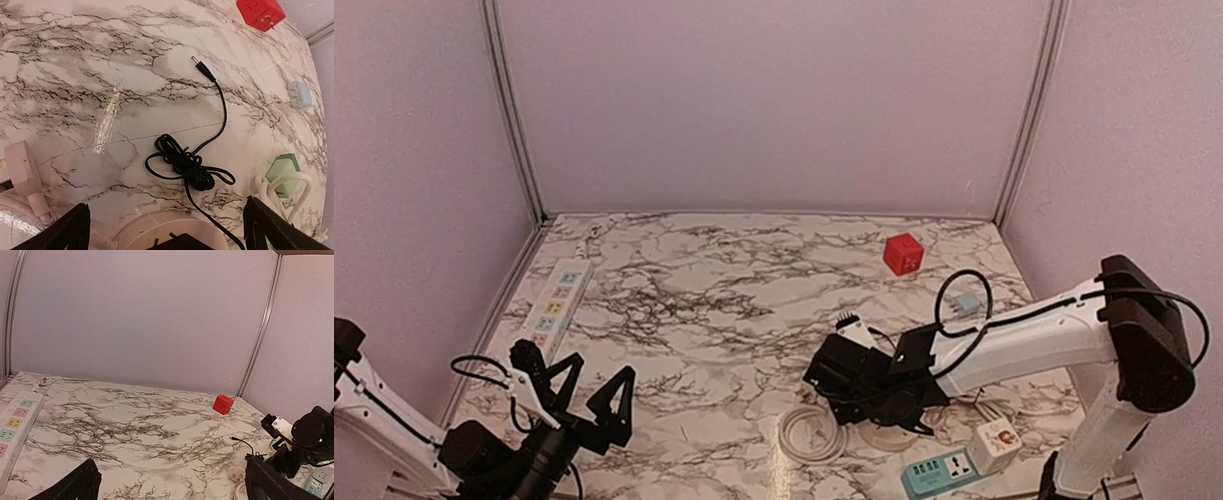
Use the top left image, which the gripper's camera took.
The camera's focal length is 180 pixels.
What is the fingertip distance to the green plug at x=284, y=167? 164 millimetres
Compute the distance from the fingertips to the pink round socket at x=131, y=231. 38 millimetres
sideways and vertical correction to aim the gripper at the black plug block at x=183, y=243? 13 millimetres to the right, 31 millimetres down
